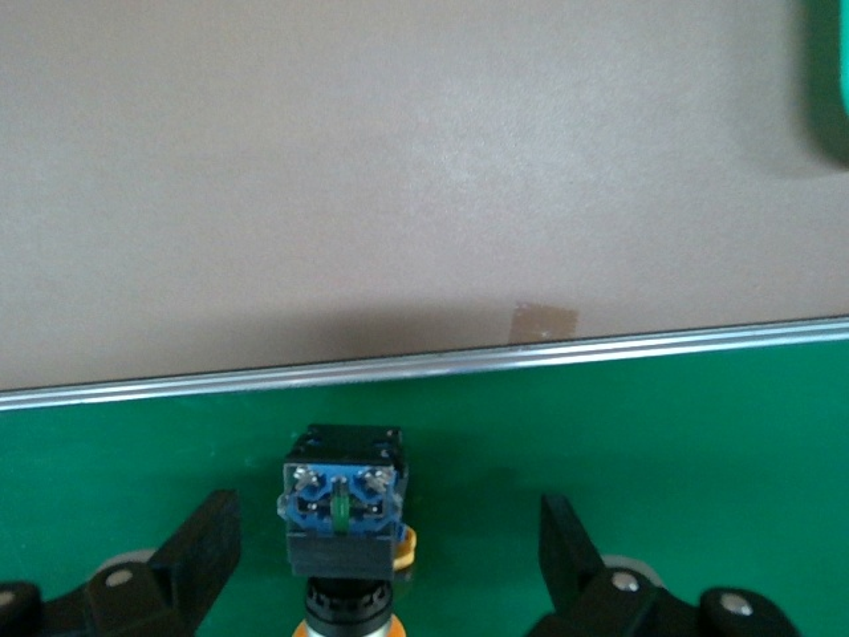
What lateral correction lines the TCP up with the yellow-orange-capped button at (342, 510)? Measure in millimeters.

left by 13mm

